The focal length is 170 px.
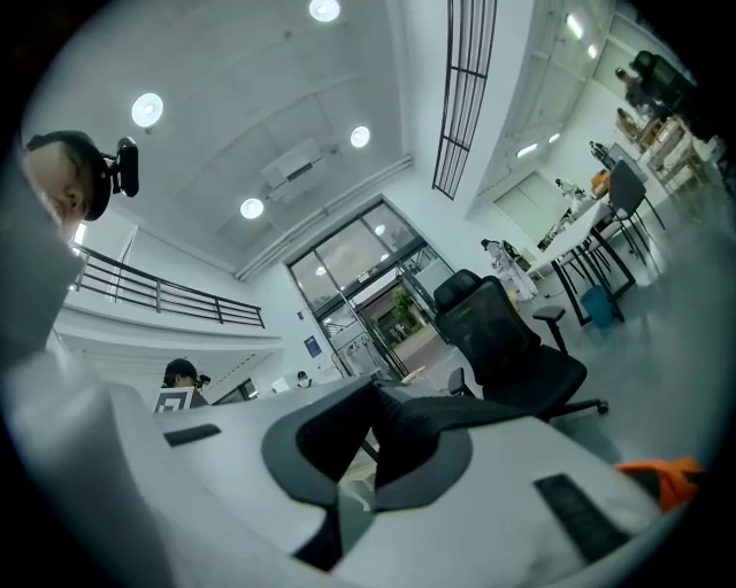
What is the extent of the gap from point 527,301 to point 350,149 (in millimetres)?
5947

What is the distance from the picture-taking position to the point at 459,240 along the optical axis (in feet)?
12.817

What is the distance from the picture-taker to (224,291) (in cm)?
354.0

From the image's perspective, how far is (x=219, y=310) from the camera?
9.726 ft

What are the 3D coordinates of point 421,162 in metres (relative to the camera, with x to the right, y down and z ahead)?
(1.485, -3.632, 4.168)

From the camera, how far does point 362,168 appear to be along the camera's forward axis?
489.4cm

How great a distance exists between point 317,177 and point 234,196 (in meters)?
2.274

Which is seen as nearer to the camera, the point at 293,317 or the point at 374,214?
the point at 293,317

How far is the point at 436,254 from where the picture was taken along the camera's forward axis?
4294 mm

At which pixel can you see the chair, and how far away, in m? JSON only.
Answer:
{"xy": [506, 346], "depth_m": 0.887}

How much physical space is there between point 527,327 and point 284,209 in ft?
19.117

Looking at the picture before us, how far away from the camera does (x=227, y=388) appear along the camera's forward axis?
4158mm

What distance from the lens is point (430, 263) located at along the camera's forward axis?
172.08 inches

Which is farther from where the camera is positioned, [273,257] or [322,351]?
[273,257]

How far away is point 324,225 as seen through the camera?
182.26 inches

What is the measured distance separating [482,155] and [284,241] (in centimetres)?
502.7

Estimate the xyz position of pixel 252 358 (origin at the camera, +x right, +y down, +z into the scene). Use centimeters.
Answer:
(-311.1, 183.9, 394.1)

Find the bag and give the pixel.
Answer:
(661,477)
